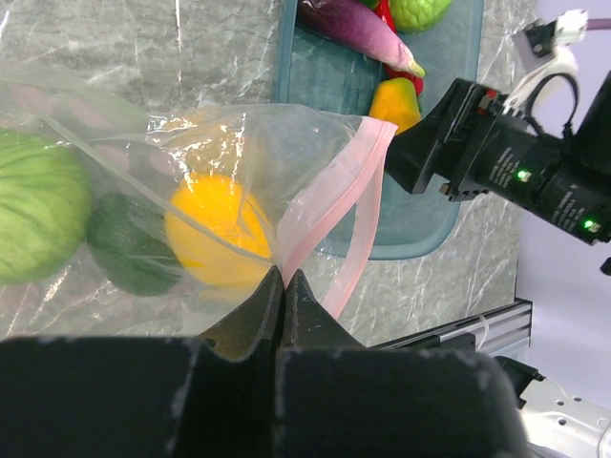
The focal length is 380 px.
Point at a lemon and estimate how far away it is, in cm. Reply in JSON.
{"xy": [213, 199], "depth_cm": 25.4}
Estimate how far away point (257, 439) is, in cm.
6.8
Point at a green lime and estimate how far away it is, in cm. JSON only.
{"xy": [412, 14], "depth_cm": 40.5}
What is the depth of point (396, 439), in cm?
2.8
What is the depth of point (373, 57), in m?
0.403
